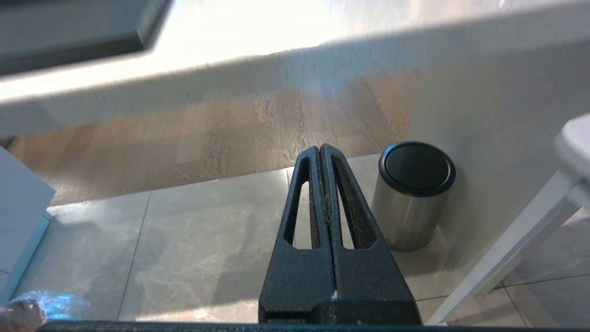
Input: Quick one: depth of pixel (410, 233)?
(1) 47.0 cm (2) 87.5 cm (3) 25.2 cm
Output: 2
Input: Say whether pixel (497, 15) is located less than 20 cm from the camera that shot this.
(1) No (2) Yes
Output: 1
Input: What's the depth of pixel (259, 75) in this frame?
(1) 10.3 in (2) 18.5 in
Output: 1
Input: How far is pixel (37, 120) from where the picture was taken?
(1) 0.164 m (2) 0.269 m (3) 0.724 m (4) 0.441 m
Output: 2
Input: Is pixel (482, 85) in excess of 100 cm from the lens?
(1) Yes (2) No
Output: 2
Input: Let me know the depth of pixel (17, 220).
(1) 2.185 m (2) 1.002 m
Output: 2
